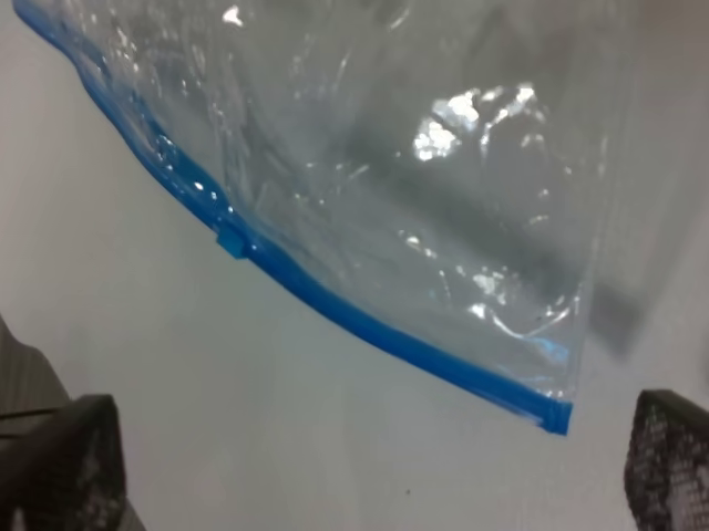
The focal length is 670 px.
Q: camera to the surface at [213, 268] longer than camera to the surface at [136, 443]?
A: No.
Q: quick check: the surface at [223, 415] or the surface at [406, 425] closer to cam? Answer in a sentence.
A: When the surface at [223, 415] and the surface at [406, 425] are compared by distance to the camera, the closer is the surface at [406, 425].
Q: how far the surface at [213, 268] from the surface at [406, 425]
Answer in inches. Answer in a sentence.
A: The Euclidean distance from the surface at [213, 268] to the surface at [406, 425] measures 4 inches.
